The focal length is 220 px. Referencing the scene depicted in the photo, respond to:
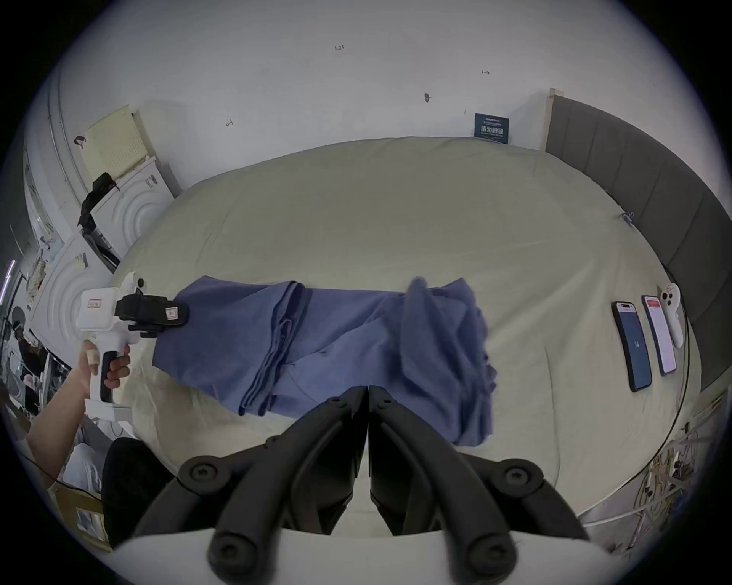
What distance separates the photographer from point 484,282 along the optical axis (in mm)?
261

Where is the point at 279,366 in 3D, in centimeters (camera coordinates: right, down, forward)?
(-10.3, 8.8, 23.6)

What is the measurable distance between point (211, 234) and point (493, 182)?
0.714 m

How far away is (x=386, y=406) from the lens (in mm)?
83

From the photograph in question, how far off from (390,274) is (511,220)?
0.861 feet

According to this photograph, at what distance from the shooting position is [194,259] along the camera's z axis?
0.399 meters

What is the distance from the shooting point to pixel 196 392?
0.709 ft

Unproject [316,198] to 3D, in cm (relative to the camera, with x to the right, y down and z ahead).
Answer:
(-11.2, -21.4, 45.4)

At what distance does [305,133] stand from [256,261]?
0.859 meters

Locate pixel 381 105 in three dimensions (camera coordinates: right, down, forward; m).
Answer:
(0.065, -0.818, 0.710)

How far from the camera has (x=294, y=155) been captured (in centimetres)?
80.1

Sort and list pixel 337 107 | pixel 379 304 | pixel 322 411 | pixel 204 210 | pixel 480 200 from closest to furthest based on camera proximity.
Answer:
pixel 322 411
pixel 379 304
pixel 480 200
pixel 204 210
pixel 337 107

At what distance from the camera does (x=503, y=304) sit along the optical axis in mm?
237

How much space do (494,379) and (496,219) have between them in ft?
0.925

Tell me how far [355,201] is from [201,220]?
518 millimetres

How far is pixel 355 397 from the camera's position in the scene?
0.092m

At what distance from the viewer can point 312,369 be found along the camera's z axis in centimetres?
22.4

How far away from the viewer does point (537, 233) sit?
29.8 cm

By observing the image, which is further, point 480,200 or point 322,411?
point 480,200

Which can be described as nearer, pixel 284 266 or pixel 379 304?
pixel 379 304

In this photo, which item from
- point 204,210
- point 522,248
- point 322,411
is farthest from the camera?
point 204,210

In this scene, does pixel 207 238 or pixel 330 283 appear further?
pixel 207 238

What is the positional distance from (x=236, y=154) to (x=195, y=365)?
3.952ft
